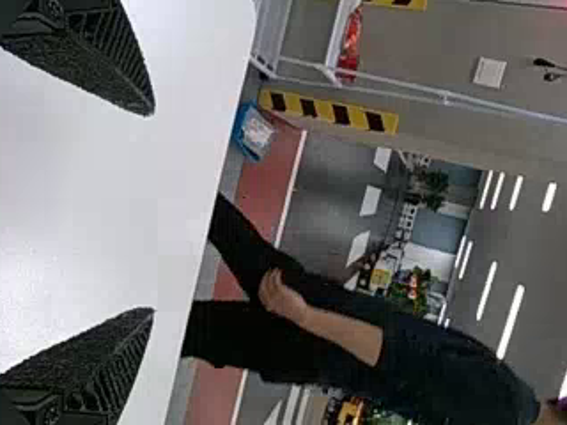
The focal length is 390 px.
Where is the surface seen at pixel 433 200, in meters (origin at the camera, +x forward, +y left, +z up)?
(11.200, -4.475, 0.344)

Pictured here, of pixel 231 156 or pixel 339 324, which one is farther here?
pixel 231 156

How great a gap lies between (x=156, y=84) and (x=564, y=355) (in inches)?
181.99

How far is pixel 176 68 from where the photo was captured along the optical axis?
1.236 ft

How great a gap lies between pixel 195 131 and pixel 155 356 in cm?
27.3

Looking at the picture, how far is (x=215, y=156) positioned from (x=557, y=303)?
4.93 meters

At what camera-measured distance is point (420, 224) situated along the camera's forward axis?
37.222ft

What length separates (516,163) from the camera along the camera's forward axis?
1926 mm

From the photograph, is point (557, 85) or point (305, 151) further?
point (305, 151)

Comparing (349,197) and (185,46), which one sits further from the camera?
(349,197)

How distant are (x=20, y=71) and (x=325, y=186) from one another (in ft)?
12.81

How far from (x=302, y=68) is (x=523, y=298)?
16.651 feet

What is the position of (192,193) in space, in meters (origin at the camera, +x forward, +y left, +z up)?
(0.453, 0.105, 0.022)

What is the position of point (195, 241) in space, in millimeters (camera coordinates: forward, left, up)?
(483, 108, -36)

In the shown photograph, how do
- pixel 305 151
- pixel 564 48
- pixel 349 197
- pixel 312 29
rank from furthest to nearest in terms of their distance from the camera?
pixel 349 197 > pixel 305 151 > pixel 312 29 > pixel 564 48

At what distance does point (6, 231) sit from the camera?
27.1 cm

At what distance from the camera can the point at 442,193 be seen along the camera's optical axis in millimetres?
11106

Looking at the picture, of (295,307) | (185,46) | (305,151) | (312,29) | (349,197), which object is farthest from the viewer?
(349,197)

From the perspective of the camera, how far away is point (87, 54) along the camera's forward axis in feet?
0.50

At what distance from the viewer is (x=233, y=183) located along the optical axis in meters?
2.23

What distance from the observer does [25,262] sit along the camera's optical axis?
0.948ft

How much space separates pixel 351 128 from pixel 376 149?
4.58 meters

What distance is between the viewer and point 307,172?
3.44 metres
